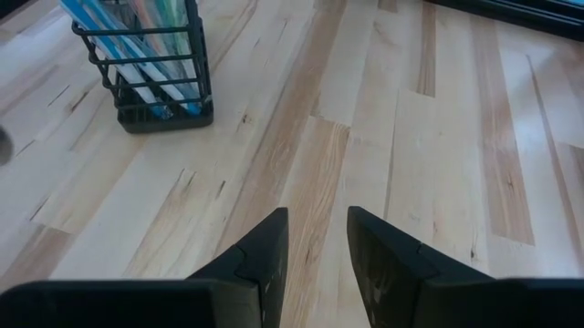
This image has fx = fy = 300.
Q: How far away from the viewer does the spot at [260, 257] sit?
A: 2.6 inches
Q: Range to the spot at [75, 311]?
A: 1.4 inches
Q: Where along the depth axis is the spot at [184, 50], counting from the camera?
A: 8.5 inches
